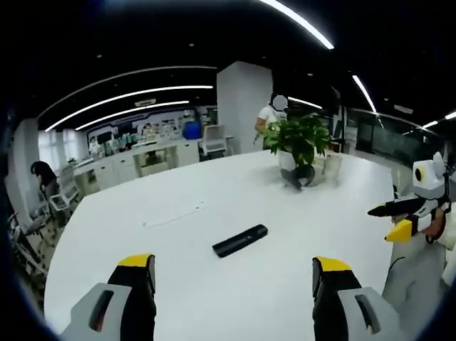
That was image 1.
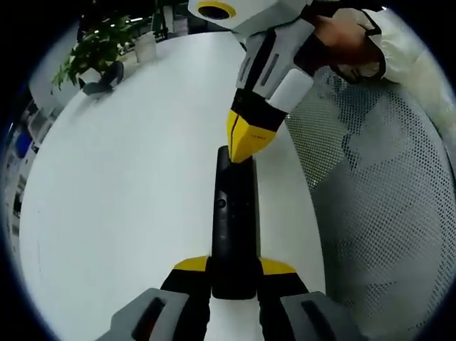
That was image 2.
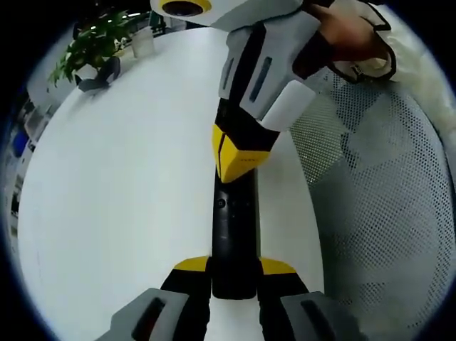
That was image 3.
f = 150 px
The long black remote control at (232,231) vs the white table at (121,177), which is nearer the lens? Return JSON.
{"estimate": "long black remote control"}

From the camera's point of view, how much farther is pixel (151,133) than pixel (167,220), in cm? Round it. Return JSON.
{"estimate_cm": 4}

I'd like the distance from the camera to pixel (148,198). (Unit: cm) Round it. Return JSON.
{"estimate_cm": 14}

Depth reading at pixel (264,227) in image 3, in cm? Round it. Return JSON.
{"estimate_cm": 14}

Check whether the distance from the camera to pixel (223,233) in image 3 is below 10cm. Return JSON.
{"estimate": false}

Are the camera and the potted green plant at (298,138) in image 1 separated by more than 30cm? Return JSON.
{"estimate": true}

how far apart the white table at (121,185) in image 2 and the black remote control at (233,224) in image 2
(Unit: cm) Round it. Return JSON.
{"estimate_cm": 15}

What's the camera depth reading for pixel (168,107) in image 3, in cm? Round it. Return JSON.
{"estimate_cm": 20}

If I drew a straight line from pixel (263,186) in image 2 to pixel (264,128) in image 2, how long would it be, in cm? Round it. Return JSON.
{"estimate_cm": 7}

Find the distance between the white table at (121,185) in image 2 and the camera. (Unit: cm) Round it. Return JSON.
{"estimate_cm": 15}

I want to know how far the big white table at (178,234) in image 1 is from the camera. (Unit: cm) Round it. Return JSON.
{"estimate_cm": 38}

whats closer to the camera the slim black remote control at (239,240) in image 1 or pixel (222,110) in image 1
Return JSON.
{"estimate": "slim black remote control at (239,240) in image 1"}

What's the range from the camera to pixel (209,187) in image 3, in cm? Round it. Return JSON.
{"estimate_cm": 15}

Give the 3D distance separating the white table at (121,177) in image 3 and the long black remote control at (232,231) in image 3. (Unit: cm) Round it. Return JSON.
{"estimate_cm": 15}

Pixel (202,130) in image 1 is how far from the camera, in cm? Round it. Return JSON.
{"estimate_cm": 259}

